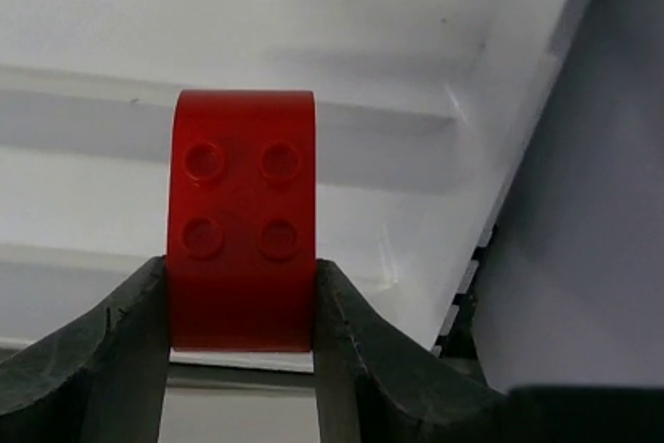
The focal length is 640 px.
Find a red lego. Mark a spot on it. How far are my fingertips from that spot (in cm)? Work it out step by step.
Where the fingertips would meet: at (241, 272), depth ≈ 14.9 cm
Red lego: at (242, 189), depth ≈ 13.6 cm
Forward = object depth - fingertip depth = 13.6 - 14.9 = -1.3 cm
Right of the fingertips ≈ 0.1 cm
Down from the fingertips ≈ -1.9 cm
Total distance = √(forward² + right² + down²) = √((-1.3)² + 0.1² + (-1.9)²) = 2.3 cm
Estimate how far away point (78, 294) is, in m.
0.253
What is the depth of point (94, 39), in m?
0.205
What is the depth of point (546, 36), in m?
0.172
